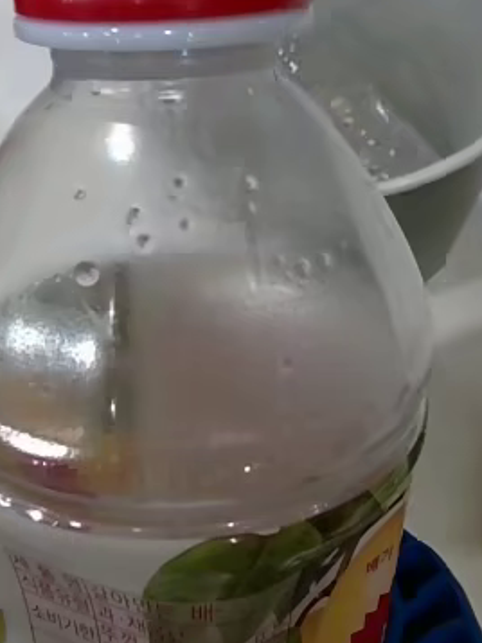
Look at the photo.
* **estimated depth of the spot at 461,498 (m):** 0.459
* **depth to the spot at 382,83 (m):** 0.485
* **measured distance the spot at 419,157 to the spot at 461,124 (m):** 0.045
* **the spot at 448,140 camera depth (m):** 0.463
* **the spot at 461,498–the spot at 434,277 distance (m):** 0.151
